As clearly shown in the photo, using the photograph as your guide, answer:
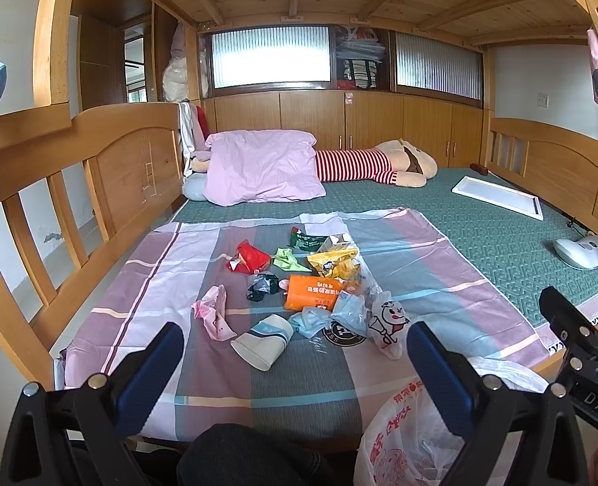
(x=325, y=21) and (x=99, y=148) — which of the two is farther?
(x=325, y=21)

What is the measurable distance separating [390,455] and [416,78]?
187.5cm

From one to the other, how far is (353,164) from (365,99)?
0.529 metres

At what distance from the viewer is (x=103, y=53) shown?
5.281ft

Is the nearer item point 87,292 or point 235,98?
point 87,292

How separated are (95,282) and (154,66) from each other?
1.459 meters

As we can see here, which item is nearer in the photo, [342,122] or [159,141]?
[159,141]

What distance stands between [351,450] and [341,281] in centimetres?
31.8

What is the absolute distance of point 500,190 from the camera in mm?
1203

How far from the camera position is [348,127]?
4.980 ft

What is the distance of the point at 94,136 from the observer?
51.2 centimetres

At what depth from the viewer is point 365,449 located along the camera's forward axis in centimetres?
23.1

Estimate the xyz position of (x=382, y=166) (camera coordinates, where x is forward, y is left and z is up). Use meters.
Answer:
(1.265, -0.412, 0.377)

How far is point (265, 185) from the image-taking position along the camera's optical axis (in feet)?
3.456

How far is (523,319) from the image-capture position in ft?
1.389

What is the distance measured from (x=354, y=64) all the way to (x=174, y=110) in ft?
3.830

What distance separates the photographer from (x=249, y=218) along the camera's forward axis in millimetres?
944

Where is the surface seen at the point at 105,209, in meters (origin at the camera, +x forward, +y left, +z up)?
(0.593, 0.515, 0.092)

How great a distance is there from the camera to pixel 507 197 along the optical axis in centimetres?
110.5

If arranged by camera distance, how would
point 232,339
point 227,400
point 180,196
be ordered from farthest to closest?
point 180,196, point 232,339, point 227,400

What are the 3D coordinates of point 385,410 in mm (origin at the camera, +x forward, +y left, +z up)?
(267, -102, -196)

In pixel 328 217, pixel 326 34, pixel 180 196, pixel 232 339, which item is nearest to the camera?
pixel 232 339

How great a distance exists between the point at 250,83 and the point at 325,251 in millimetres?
1318
